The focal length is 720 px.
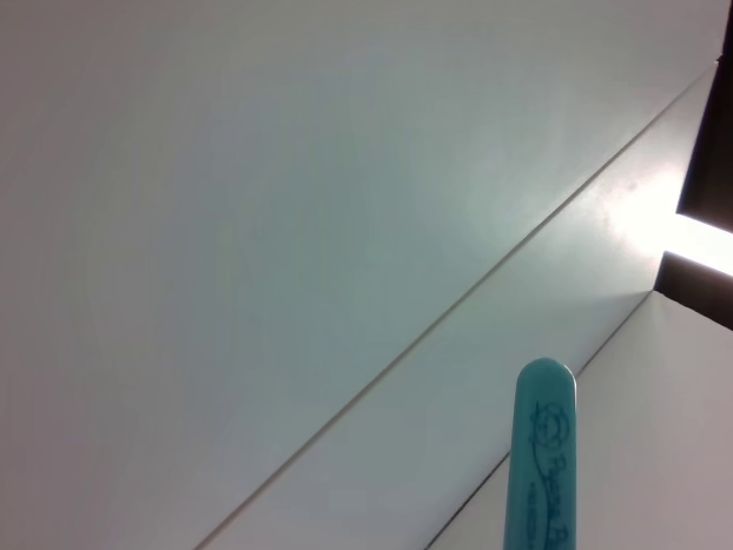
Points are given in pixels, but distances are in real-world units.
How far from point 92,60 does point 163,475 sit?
256 millimetres

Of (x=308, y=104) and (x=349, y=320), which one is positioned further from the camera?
(x=349, y=320)

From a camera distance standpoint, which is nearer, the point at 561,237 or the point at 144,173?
the point at 144,173

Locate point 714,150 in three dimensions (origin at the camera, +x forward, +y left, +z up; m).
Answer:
(3.319, -1.583, 0.569)

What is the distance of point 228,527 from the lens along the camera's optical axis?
52.2 cm

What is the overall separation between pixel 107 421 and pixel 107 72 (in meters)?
0.185

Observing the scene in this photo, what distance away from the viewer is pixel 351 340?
53.4 cm

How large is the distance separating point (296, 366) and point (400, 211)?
0.130 meters

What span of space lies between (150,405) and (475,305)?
0.355m

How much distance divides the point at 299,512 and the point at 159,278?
307 mm

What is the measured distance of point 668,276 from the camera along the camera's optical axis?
3.582 m

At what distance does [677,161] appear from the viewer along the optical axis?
950 mm

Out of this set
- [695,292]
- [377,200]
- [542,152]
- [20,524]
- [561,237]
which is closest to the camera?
[20,524]

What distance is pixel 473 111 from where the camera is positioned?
0.516 metres

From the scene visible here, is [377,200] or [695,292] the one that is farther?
[695,292]

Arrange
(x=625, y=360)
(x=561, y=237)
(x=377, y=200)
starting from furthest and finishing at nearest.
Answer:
(x=625, y=360)
(x=561, y=237)
(x=377, y=200)

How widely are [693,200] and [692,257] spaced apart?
1.097ft

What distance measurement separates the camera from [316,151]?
412mm

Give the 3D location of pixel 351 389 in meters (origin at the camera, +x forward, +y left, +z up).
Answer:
(0.567, 0.012, -0.091)

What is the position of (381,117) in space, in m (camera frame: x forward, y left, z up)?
(0.441, -0.009, 0.097)

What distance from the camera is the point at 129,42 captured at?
0.301m

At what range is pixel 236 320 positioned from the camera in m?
0.425

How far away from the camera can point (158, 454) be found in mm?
427
